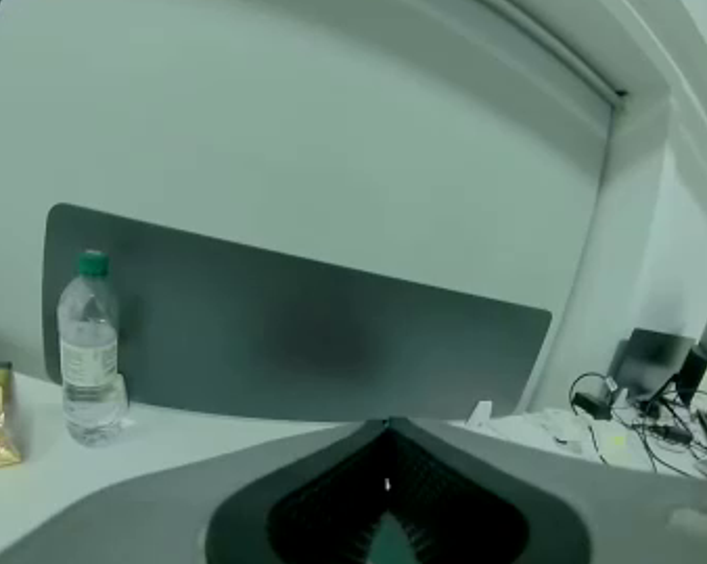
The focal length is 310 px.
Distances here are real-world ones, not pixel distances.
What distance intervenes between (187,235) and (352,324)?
242 mm

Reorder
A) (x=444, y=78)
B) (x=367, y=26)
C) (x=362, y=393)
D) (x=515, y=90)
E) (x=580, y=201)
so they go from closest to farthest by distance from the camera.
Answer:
(x=362, y=393)
(x=367, y=26)
(x=444, y=78)
(x=515, y=90)
(x=580, y=201)

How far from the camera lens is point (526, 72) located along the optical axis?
0.701m

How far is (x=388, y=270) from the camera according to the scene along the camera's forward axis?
0.730 m

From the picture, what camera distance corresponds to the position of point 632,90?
0.746 m

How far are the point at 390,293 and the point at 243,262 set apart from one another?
20.0cm

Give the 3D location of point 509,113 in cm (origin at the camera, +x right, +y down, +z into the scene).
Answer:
(41.2, -45.7, 71.8)

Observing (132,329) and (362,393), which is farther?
(362,393)

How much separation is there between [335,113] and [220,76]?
24.5 cm

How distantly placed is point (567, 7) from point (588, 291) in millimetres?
879

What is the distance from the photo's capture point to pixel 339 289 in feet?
1.381

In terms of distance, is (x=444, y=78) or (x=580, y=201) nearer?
(x=444, y=78)

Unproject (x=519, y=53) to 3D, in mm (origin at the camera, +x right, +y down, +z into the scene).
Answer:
(453, -648, 683)

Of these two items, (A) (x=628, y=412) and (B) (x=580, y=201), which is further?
(B) (x=580, y=201)

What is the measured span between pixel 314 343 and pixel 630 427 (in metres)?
0.851

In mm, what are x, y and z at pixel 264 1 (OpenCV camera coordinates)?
(-202, -580, 515)

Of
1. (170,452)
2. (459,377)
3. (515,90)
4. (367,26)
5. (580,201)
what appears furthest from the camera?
(580,201)

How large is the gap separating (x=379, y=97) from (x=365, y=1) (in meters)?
0.238

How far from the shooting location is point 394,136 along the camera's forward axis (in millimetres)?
657

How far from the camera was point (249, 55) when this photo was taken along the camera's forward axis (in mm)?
541

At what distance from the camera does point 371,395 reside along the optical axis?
48.3 centimetres

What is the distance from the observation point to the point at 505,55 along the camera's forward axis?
0.674m

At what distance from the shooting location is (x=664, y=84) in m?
0.634
